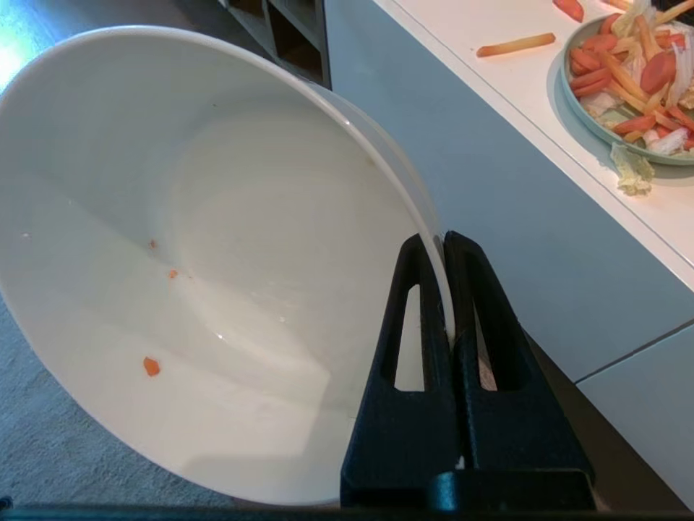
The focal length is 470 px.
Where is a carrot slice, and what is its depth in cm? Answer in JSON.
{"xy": [602, 73], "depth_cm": 44.8}
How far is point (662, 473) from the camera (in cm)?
60.0
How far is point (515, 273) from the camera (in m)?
0.608
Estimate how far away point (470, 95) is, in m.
0.474
